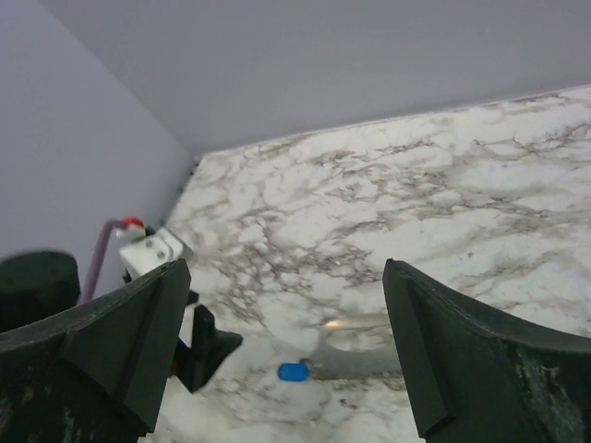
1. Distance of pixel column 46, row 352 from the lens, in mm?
I'd say 67 mm.
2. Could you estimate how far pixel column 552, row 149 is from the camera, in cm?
I'd say 49.3 cm.
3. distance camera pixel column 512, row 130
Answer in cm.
Pixel column 512, row 130 sits about 54.2 cm away.
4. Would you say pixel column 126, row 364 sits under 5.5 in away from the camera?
yep
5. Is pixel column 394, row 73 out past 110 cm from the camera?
nope
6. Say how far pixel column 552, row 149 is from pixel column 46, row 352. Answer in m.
They're about 0.596 m apart.
